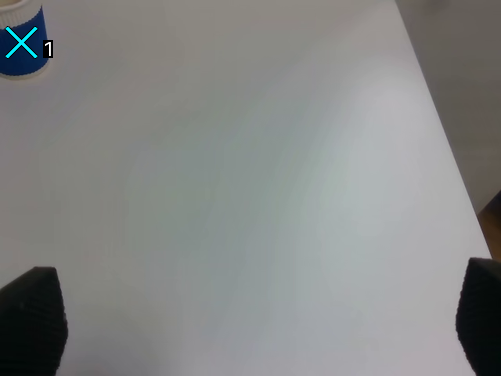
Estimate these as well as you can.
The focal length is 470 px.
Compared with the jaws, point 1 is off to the left.
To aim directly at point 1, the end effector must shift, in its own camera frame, up.
